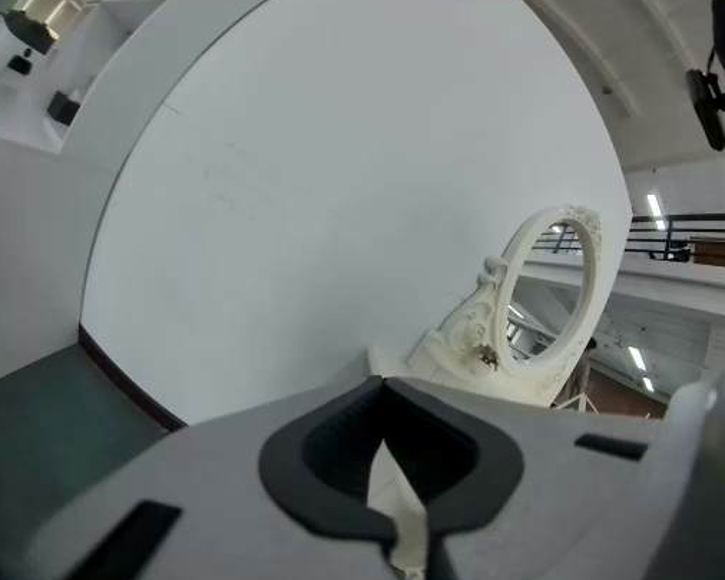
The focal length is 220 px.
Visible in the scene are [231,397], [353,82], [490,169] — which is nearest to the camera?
[353,82]

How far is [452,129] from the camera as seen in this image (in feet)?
1.689

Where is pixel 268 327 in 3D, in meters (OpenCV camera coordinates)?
(-0.264, 0.106, 0.586)

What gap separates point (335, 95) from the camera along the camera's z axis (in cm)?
47.5

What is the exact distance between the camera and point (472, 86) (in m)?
0.482

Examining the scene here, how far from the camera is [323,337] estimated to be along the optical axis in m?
0.604

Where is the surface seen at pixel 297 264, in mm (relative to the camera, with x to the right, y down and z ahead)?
(-174, -67, 562)

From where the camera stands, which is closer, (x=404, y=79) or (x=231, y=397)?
(x=404, y=79)

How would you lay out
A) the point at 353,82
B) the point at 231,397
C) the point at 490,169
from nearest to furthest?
the point at 353,82 → the point at 490,169 → the point at 231,397

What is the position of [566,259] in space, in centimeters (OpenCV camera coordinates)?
(341.5, -45.2, 269.7)

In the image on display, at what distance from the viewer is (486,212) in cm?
57.6

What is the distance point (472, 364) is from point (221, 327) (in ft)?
2.415

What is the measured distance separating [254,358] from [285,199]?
0.459m

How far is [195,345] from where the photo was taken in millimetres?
577

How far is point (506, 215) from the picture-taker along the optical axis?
58.3 centimetres

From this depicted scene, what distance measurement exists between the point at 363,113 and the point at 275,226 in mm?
399

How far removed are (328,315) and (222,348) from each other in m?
0.341

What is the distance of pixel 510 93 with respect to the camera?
490mm

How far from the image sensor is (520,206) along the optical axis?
581mm

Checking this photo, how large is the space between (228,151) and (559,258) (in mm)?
4372

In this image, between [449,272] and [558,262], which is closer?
[449,272]

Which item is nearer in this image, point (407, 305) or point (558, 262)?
point (407, 305)

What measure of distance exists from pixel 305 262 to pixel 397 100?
542mm
